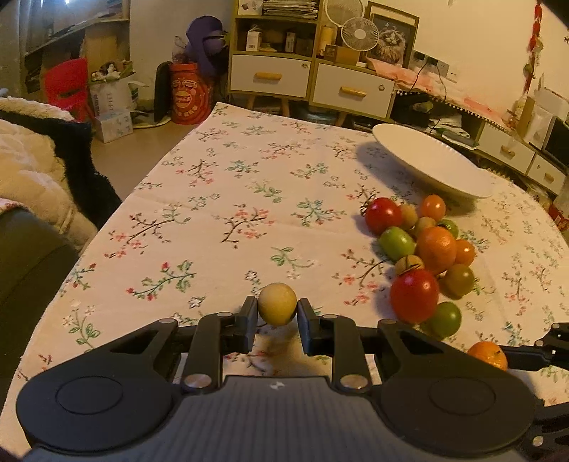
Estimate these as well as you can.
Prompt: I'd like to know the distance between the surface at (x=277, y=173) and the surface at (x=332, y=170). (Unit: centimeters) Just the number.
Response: 7.1

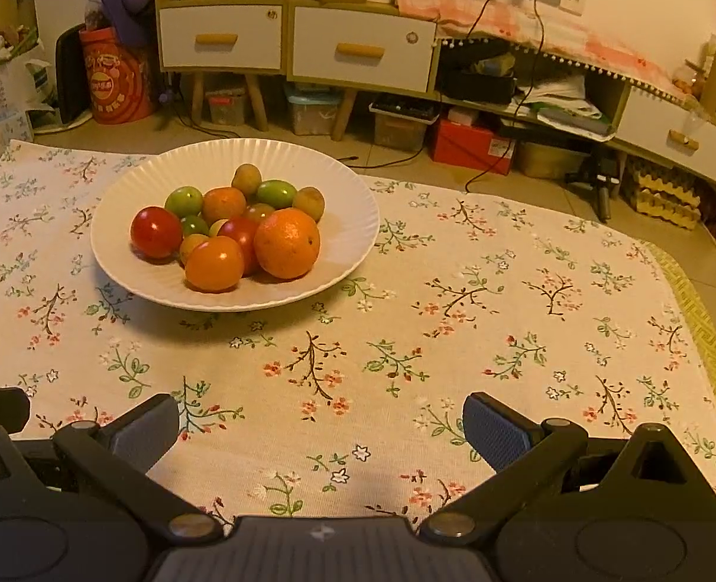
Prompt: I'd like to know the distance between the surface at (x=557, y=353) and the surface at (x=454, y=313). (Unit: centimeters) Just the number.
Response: 7.7

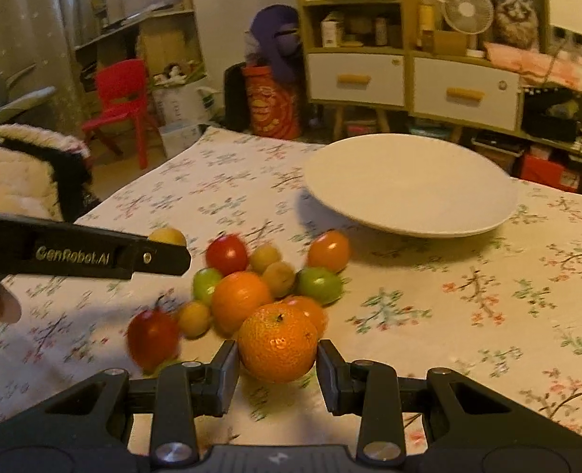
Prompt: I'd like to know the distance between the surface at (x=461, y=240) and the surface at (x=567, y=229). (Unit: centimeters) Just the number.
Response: 13.5

